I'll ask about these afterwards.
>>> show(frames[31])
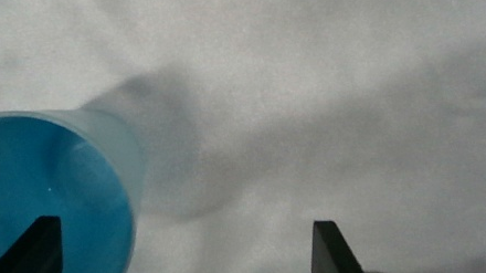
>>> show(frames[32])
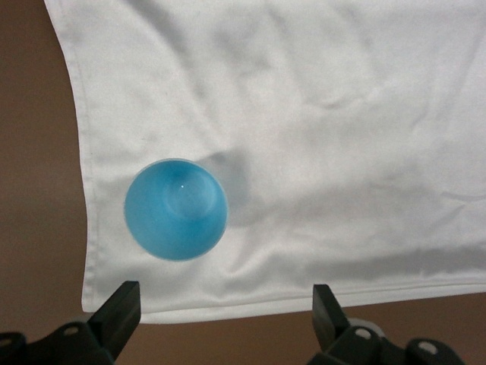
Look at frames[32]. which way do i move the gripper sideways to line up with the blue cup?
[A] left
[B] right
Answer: [A]
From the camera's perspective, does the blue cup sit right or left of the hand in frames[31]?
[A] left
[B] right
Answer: [A]
